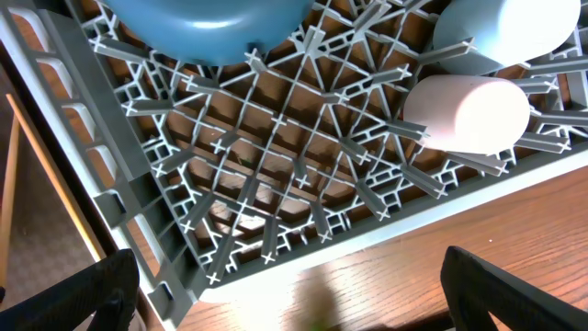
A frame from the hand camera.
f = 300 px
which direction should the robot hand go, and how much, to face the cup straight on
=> Approximately 133 mm right and 16 mm up.
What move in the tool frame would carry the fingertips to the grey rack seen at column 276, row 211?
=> It's 19 mm left, 119 mm down and 216 mm forward.
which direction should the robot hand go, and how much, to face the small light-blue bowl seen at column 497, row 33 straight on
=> Approximately 151 mm right and 69 mm up.
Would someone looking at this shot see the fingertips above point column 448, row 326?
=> Yep.
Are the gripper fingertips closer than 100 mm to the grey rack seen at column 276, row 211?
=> nope
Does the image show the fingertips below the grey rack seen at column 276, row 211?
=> Yep.
